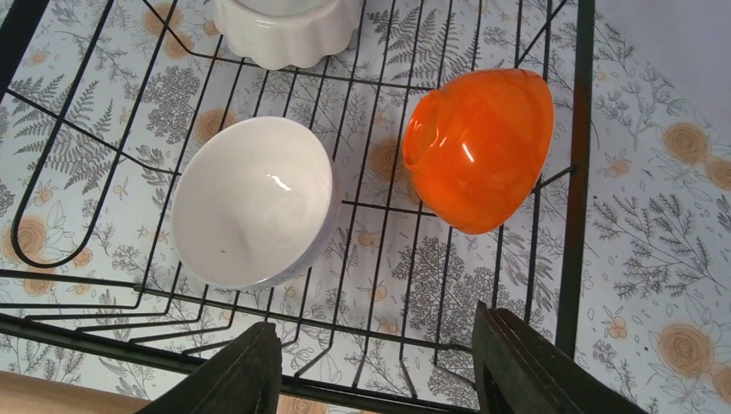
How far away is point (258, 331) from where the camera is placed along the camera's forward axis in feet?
0.269

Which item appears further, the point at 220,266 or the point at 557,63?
the point at 557,63

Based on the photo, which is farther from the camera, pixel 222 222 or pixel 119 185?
pixel 119 185

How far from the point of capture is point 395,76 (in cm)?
36.0

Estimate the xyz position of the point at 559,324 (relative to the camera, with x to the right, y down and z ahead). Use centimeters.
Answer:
(8.3, 5.0, 15.9)

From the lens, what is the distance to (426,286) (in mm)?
309

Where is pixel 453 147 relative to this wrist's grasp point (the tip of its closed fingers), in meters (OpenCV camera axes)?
(0.050, -0.071, 0.127)

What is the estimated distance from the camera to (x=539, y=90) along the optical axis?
22.0cm

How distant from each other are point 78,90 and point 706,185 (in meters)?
0.598

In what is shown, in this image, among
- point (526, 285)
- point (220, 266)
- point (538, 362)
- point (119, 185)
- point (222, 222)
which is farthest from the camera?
point (119, 185)

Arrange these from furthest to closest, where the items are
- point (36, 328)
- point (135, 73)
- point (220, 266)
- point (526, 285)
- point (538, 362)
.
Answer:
point (135, 73) > point (526, 285) > point (220, 266) > point (36, 328) > point (538, 362)

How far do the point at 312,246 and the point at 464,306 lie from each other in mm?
153

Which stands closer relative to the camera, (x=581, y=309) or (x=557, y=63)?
(x=581, y=309)

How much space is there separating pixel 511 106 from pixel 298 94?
0.699 feet

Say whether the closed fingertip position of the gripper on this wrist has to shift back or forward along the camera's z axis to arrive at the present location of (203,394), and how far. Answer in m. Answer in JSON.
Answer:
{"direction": "back", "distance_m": 0.037}

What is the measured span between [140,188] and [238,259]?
141 millimetres

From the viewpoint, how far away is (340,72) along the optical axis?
1.192 ft

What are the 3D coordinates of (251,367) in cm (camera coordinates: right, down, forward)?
(-2.3, 3.2, 7.4)

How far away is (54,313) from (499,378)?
380mm

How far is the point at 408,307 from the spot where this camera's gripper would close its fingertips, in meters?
0.217

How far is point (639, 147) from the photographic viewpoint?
0.334 meters

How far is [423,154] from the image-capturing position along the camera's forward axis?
9.37 inches

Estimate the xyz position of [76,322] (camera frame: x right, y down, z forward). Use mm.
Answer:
(-246, 94, 310)

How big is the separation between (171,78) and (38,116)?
135mm

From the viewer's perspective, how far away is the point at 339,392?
0.491 ft

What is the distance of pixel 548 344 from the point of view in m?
0.071

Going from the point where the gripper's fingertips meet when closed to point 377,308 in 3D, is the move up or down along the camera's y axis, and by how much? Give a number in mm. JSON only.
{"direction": "down", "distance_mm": 47}
